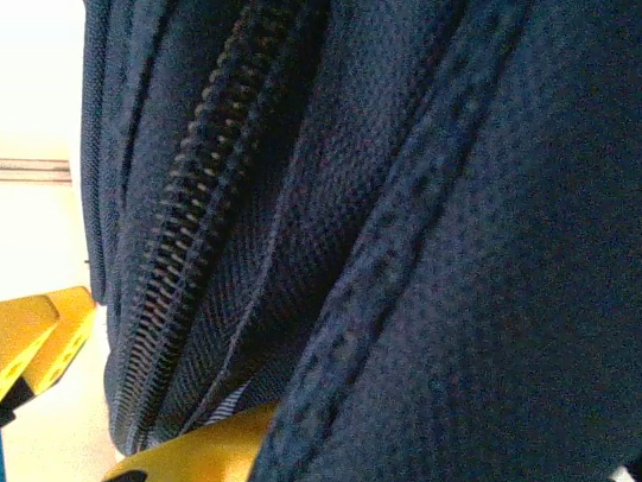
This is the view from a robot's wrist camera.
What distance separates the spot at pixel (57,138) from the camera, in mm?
Close to 738 mm.

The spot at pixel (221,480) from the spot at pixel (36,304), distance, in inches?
approx 7.2 in

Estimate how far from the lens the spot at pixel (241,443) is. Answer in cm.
It's roughly 7.1 cm from the lens.

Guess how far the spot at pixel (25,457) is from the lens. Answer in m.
Roughly 0.626 m.

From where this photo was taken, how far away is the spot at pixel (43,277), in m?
About 0.729 m from the camera.

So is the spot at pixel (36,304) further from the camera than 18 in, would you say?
No.

